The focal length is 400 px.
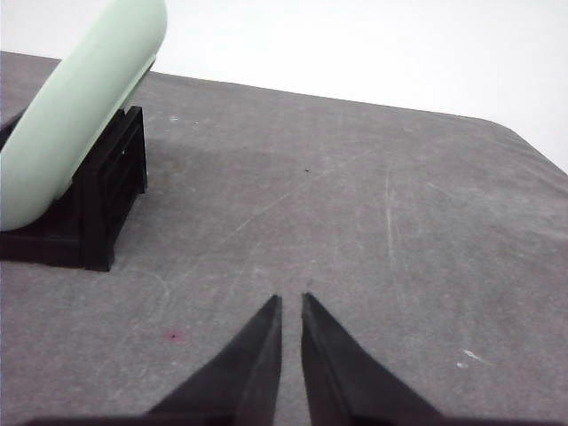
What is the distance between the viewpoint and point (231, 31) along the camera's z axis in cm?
63.8

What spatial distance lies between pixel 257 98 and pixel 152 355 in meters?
0.486

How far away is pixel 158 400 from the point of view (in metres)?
0.211

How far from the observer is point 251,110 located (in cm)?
59.3

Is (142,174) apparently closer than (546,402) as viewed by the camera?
No

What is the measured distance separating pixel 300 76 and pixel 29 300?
21.24 inches

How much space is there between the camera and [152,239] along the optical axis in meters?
0.318

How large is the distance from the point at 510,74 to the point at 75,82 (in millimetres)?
690

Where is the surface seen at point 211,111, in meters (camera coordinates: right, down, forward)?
(-0.112, -0.141, 0.564)

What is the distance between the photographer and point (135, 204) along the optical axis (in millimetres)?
353

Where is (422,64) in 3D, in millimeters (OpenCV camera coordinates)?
(216, -243, 665)

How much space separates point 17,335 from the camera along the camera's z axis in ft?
0.753

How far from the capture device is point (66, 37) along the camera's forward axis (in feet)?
2.079

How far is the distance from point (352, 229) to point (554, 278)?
0.181 metres

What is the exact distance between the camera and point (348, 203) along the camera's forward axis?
1.344ft

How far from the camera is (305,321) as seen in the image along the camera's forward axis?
0.105 m

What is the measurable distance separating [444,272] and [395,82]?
1.439 ft

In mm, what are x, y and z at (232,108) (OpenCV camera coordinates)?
(-87, -151, 587)

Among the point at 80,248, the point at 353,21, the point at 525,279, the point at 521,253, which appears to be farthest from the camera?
the point at 353,21

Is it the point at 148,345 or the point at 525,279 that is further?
the point at 525,279

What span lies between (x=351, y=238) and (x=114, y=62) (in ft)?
0.764

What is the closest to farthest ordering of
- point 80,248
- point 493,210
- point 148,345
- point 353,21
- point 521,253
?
point 148,345 → point 80,248 → point 521,253 → point 493,210 → point 353,21

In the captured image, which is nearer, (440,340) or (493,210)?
(440,340)
